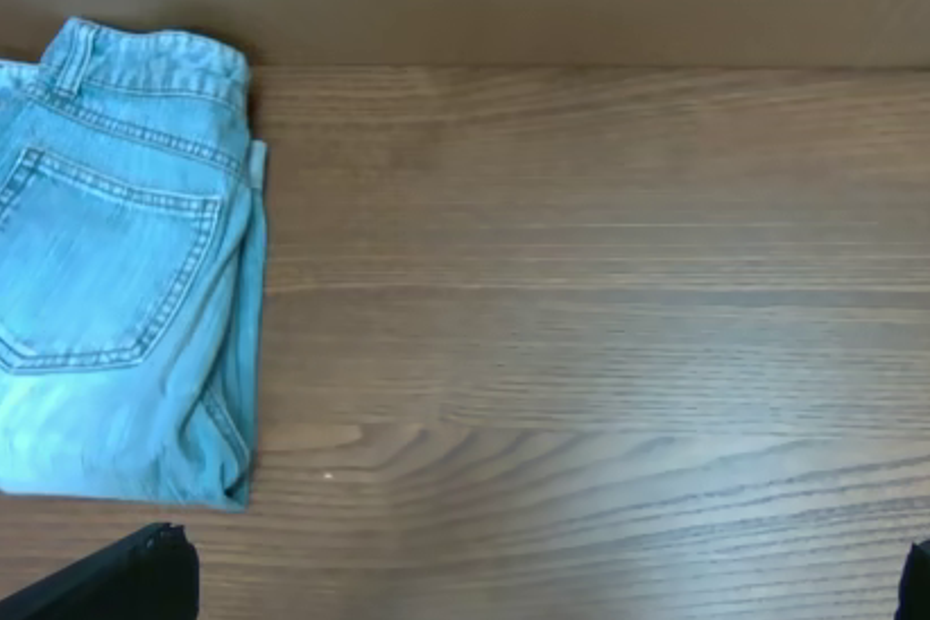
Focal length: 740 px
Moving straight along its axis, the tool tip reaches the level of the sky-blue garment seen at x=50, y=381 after 26.7 centimetres.
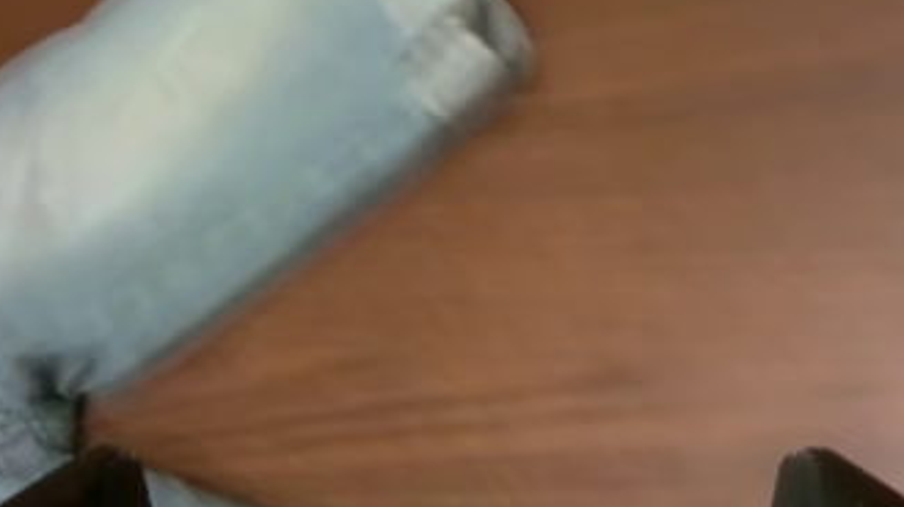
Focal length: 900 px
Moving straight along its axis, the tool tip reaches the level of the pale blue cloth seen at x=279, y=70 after 27.0 centimetres.
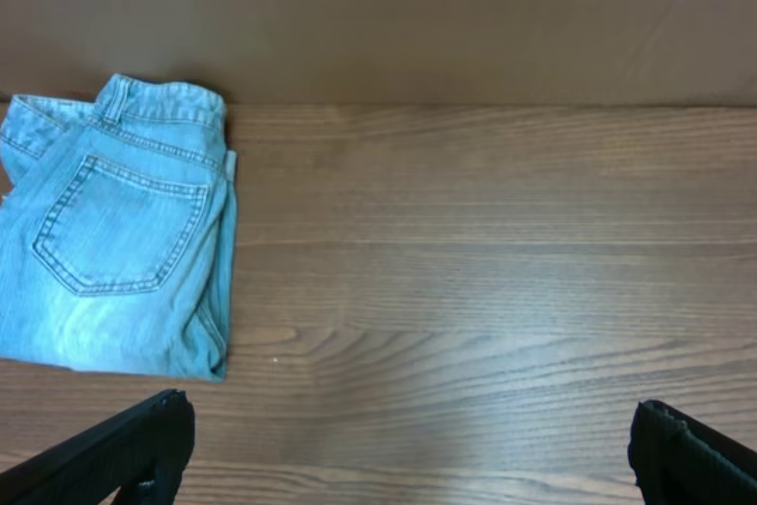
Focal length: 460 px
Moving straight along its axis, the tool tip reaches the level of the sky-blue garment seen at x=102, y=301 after 26.7 centimetres.
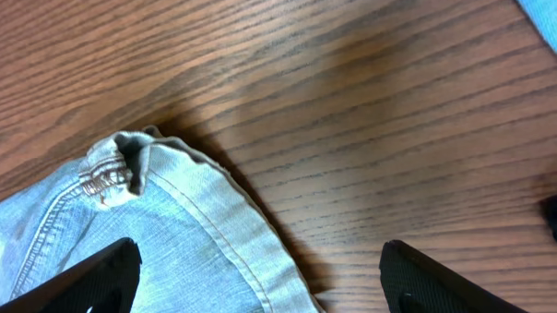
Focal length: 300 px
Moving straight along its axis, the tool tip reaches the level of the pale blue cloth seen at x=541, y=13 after 5.7 centimetres.
